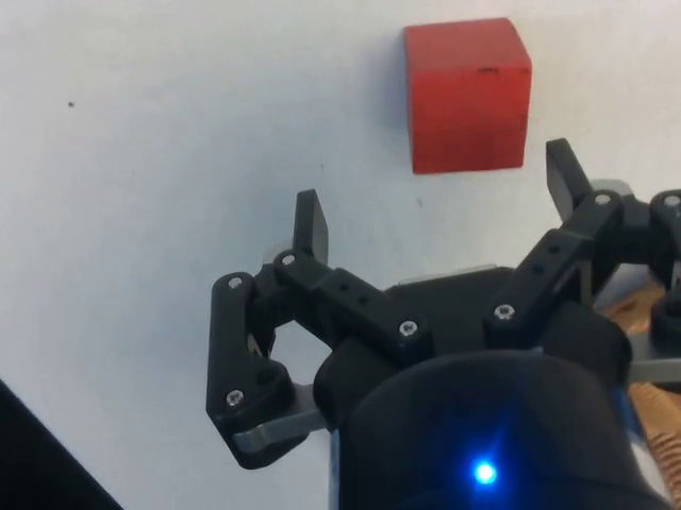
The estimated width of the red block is five centimetres.
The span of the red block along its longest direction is seven centimetres.
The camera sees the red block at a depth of twenty-six centimetres.
